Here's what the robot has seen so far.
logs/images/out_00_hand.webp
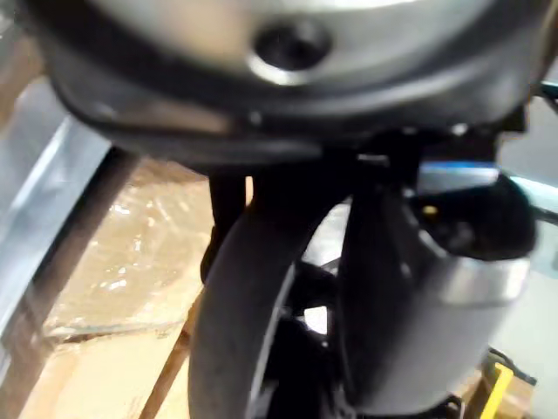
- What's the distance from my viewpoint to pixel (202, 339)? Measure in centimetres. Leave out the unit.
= 7.7
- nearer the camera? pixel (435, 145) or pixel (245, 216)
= pixel (435, 145)
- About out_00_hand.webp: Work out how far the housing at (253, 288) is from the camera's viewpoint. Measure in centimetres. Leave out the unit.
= 7.1
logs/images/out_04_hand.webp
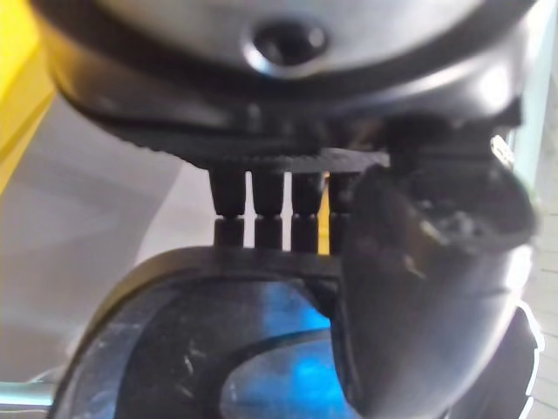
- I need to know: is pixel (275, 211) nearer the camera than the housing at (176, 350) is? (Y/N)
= N
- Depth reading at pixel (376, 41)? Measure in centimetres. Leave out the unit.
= 4.1
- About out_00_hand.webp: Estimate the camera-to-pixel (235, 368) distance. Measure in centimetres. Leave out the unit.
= 7.1
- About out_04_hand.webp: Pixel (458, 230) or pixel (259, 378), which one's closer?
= pixel (458, 230)
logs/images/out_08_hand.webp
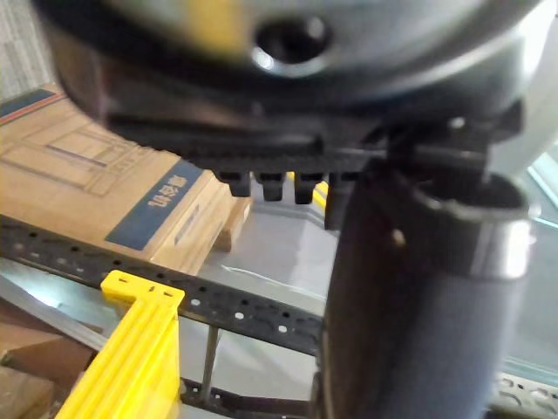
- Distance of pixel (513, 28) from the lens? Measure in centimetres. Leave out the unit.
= 4.0
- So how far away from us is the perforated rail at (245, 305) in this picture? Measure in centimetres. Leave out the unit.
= 34.9
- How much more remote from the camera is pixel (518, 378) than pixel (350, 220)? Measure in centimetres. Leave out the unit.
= 31.3
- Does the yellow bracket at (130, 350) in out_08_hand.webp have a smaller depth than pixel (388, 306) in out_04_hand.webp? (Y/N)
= N
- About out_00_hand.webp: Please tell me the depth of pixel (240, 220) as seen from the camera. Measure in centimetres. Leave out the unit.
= 8.1
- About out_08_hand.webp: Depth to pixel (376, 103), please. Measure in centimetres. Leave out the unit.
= 4.7
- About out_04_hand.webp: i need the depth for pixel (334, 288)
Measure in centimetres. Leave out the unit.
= 7.2
